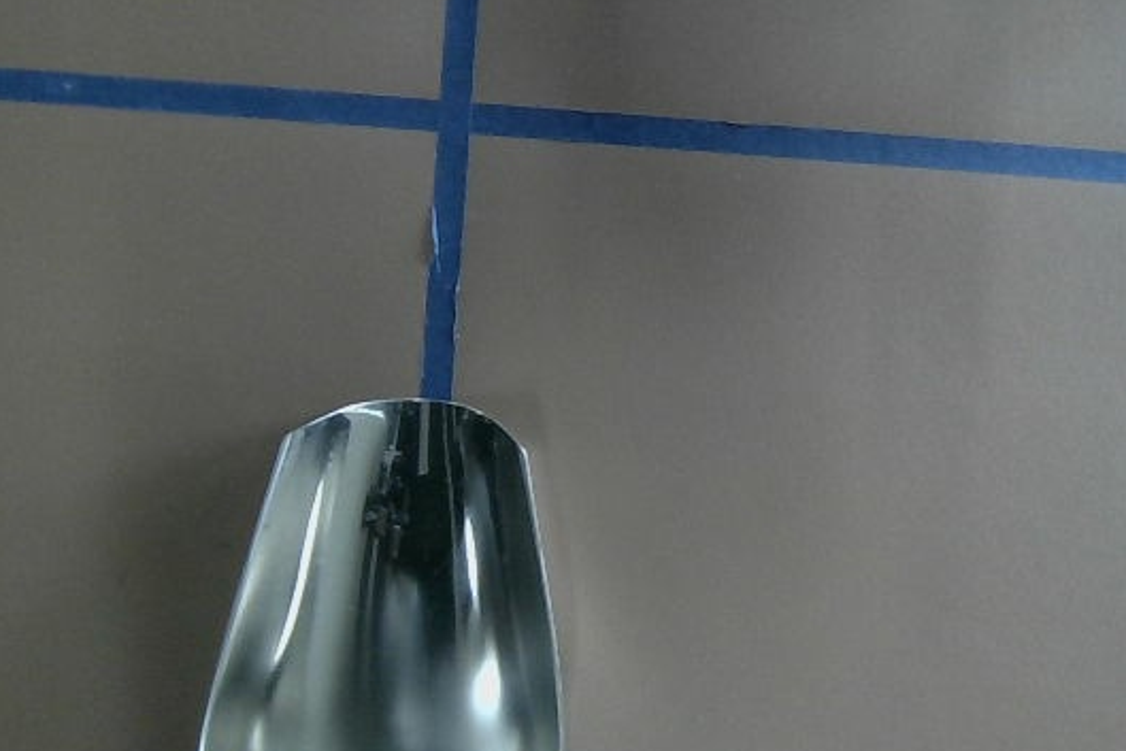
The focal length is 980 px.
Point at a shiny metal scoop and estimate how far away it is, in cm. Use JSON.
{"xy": [382, 739], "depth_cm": 28.3}
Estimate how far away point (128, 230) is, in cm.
30.5
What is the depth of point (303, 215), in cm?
30.8
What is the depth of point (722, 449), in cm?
31.6
